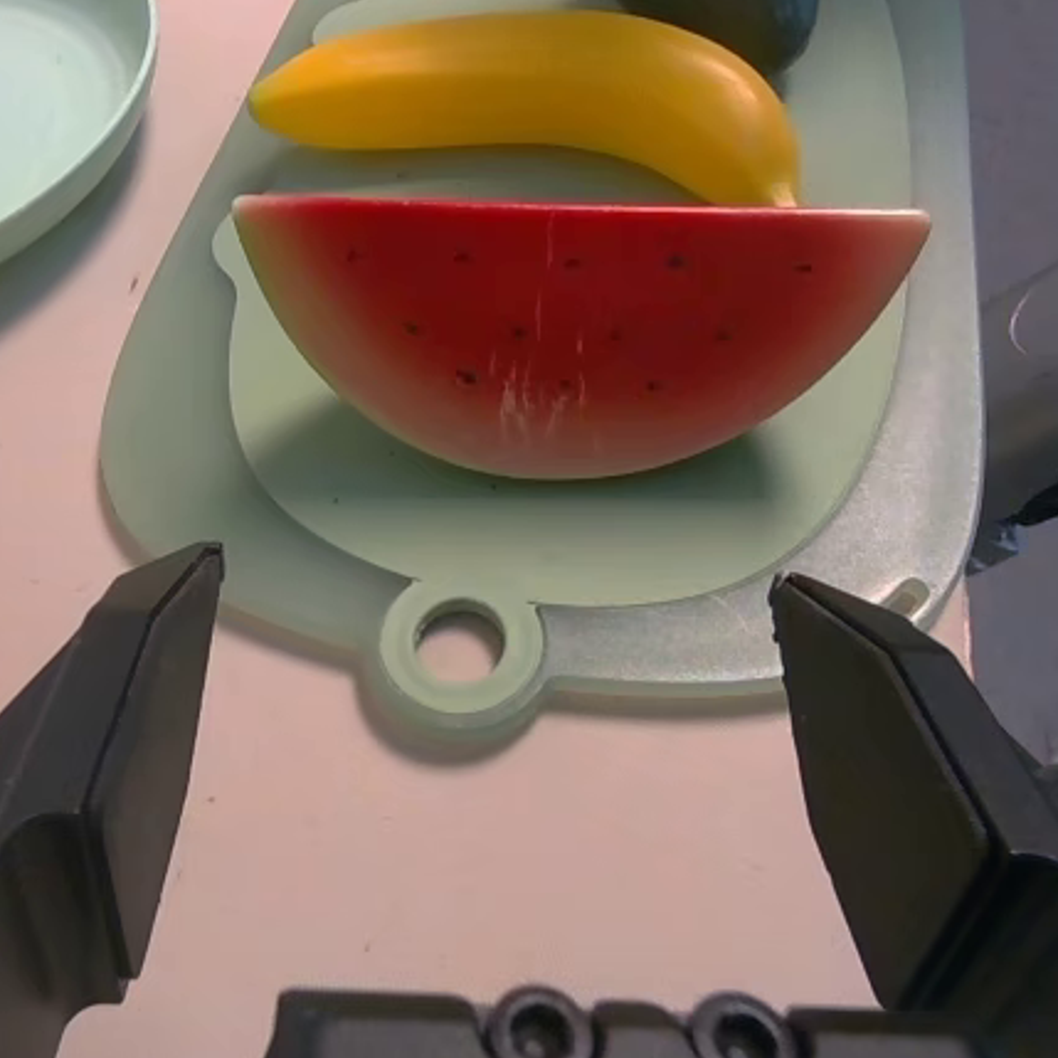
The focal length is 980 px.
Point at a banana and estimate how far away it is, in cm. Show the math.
Pixel: (610, 82)
Opposite edges: (300, 56), (791, 125)
Apparent span = √((791 - 300)² + (125 - 56)²) = 496 px
Real span ≈ 13.4 cm
Distance from the camera = focal length · real span / apparent span = 980 · 13.4 / 496 = 26.5 cm
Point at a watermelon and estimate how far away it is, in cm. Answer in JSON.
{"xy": [541, 341], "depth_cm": 19.2}
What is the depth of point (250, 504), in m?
0.23
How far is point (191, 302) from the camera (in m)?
0.27
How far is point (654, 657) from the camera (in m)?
0.20
